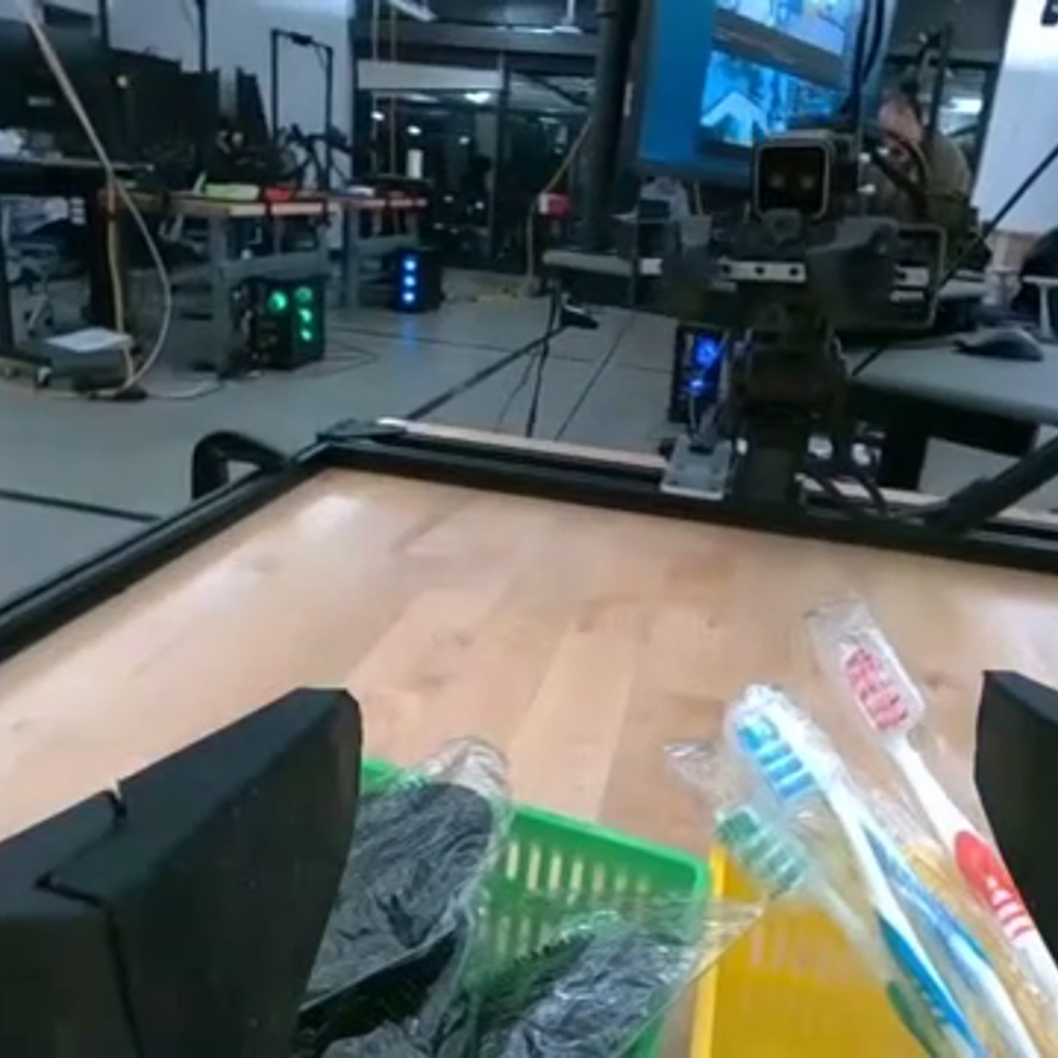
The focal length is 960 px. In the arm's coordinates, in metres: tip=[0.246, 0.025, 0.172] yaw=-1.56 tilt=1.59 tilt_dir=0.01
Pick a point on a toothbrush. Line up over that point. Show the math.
Toothbrush: pixel (768, 745)
Where the gripper would land: below the picture
Offset right in the picture ≈ 0.055 m
Offset up in the picture ≈ 0.154 m
Picture right, in the arm's axes = (cos(yaw), sin(yaw)) = (cos(-1.56), sin(-1.56)) = (0.011, -1.000)
Picture up, in the arm's axes = (-sin(yaw), cos(yaw)) = (1.000, 0.011)
Move = offset right × picture right + offset up × picture up = 0.055 × (0.011, -1.000) + 0.154 × (1.000, 0.011) = (0.155, -0.053) m
Target = tip + move = (0.246, 0.025) + (0.155, -0.053) = (0.401, -0.028) m
Length of the move = √(0.155² + (-0.053)²) = 0.164 m
Lined up already (within 0.02 m)? 0.164 ≥ 0.02, so no
